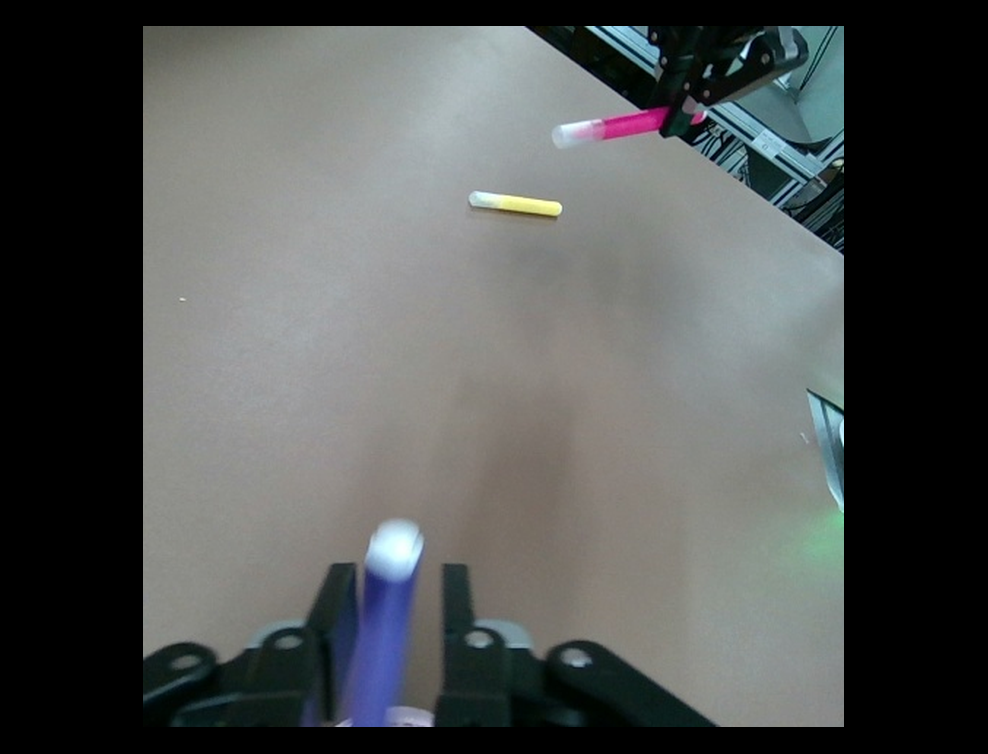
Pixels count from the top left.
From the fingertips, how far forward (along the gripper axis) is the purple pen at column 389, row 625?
11 millimeters

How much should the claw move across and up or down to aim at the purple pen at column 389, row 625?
left by 4 millimeters, down by 15 millimeters

